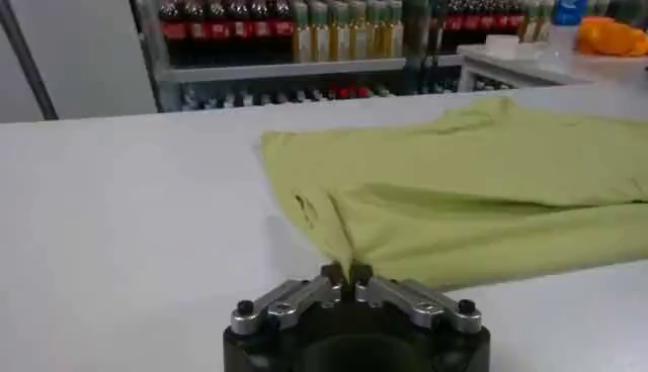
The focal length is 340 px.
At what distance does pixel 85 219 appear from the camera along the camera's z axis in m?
0.272

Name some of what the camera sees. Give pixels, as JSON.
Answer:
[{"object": "fabric", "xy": [456, 208]}]

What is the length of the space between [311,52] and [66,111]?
129.4cm

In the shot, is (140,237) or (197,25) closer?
(140,237)

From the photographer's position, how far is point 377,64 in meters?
1.297

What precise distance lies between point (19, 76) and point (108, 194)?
177.3 cm

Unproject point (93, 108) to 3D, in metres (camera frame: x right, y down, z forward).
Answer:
(-1.150, -0.407, 1.648)

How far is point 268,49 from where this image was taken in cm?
119.6

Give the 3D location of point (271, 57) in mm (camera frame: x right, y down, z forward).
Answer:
(-192, -482, 1204)

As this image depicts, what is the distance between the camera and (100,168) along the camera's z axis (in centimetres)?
34.6

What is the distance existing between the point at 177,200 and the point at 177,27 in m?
1.043

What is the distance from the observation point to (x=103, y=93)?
5.318 ft

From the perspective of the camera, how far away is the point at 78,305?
0.657 feet

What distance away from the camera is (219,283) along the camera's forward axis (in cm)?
21.6

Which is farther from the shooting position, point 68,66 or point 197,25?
point 68,66

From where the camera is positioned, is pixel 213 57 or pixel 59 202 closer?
pixel 59 202

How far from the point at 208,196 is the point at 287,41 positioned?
1.061 metres

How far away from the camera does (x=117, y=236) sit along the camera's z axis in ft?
0.834
